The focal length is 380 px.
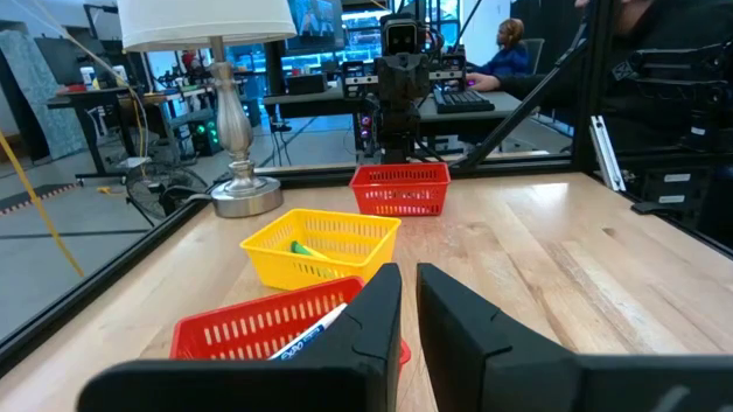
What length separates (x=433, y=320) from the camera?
86 mm

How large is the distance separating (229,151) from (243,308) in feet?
1.338

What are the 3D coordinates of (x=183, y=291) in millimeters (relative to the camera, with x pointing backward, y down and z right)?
(-450, 102, -219)

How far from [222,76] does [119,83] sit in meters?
3.741

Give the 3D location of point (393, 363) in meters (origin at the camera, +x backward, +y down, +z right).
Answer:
(-0.072, 0.030, 0.005)

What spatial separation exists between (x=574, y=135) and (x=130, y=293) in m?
0.774

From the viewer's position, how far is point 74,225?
2.975m

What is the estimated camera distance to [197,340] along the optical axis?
0.991 ft

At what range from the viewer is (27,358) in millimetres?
359

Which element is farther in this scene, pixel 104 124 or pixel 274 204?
pixel 104 124

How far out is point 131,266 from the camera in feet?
1.674

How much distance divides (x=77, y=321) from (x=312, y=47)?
1069mm

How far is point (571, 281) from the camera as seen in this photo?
404 millimetres

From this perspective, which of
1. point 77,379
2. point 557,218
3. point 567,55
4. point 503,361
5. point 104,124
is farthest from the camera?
point 104,124

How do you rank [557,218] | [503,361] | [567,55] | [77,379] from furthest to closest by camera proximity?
[567,55] → [557,218] → [77,379] → [503,361]

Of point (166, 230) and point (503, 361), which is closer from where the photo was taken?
point (503, 361)

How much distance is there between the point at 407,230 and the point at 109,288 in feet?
1.309

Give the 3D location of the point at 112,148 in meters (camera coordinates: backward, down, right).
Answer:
(-4.091, -0.622, -2.767)

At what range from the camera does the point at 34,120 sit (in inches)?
159.88

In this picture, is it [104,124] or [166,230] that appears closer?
[166,230]

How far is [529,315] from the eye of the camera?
1.180 feet

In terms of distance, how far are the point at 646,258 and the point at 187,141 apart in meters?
4.193

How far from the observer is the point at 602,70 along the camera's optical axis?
667 mm
